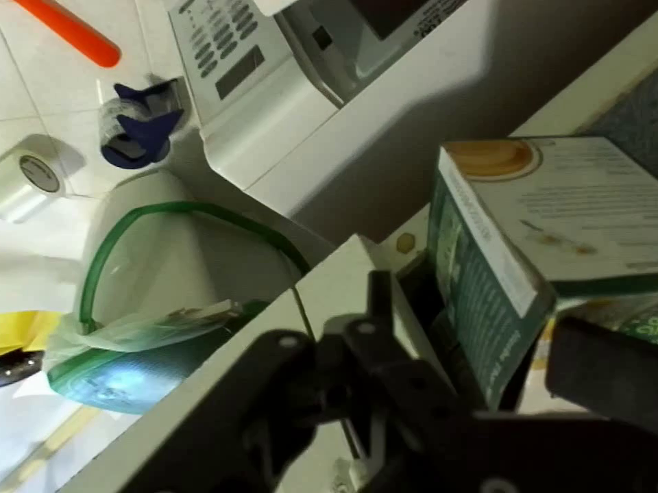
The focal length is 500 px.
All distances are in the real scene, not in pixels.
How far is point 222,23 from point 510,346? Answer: 30.8cm or so.
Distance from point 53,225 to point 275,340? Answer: Roughly 58.2cm.
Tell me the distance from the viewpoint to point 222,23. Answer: About 36.0cm from the camera.
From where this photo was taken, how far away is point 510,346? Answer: 15.4cm, roughly.
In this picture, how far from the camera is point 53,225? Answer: Around 61.2cm.
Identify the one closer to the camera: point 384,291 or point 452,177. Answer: Pretty sure it's point 384,291.
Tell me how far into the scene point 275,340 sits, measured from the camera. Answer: It's roughly 11.7cm from the lens.
